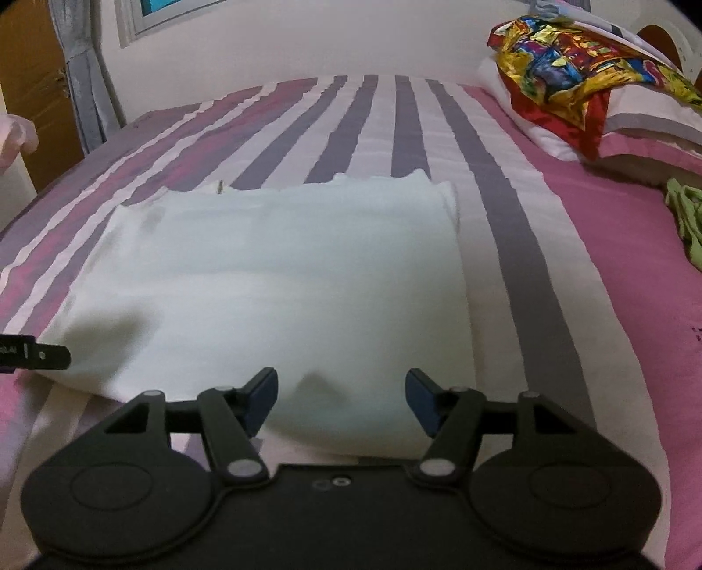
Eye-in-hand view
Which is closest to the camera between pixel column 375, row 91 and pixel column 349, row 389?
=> pixel column 349, row 389
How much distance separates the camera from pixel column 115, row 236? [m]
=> 0.317
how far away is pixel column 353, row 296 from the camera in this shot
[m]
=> 0.237
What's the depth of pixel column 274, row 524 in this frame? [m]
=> 0.042
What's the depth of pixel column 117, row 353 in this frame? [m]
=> 0.208
